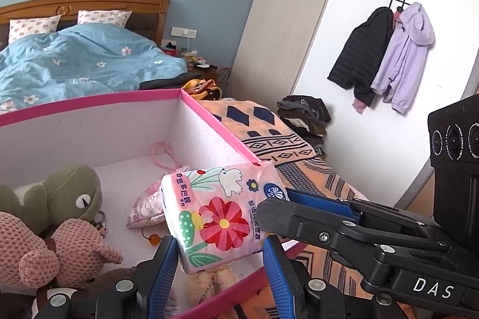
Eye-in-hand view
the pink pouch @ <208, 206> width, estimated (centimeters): 5
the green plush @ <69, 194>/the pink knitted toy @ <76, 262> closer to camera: pink knitted toy
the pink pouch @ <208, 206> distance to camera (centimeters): 12
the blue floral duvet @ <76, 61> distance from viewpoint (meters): 0.99
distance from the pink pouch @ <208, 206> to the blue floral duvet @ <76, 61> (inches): 54
